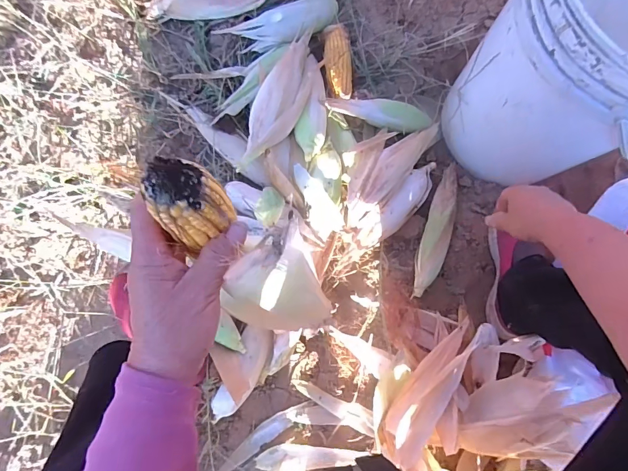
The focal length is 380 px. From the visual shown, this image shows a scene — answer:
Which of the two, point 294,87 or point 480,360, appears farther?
point 294,87

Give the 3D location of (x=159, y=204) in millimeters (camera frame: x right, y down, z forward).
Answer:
(-87, -18, 212)

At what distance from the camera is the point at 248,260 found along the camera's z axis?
244 mm

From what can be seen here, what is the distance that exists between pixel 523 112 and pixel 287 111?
1.243ft

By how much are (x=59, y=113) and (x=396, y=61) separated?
2.171 ft

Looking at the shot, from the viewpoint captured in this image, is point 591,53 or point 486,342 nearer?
point 591,53

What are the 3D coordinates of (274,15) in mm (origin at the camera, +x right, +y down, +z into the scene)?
(-77, -428, 737)

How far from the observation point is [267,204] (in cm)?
68.7

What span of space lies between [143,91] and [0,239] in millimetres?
397

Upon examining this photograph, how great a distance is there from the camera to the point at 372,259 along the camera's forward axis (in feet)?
2.368

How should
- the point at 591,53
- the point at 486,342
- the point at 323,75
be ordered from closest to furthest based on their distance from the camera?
the point at 591,53
the point at 486,342
the point at 323,75

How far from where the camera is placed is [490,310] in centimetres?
69.0

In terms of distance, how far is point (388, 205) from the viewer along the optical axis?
671 mm

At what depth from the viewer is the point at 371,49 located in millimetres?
759

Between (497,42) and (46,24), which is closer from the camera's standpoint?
(497,42)

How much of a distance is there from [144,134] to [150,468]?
63.5 centimetres

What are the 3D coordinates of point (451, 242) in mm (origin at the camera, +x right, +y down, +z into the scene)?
(259, 12, 717)

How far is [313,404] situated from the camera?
0.714 meters

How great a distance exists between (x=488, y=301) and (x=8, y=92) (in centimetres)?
98.9

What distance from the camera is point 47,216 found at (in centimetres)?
72.9

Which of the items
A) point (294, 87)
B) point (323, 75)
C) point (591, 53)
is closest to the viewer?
point (591, 53)

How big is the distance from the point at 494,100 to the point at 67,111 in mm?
766

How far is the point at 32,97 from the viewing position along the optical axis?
2.384 ft
